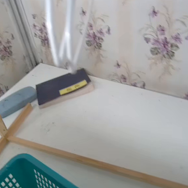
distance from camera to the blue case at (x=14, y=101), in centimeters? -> About 70.8 centimeters.
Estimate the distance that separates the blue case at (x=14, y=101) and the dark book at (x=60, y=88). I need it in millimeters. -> About 161 millimeters.
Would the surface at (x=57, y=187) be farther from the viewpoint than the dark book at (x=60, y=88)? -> Nope.
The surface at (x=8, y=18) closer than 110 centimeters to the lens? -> Yep.
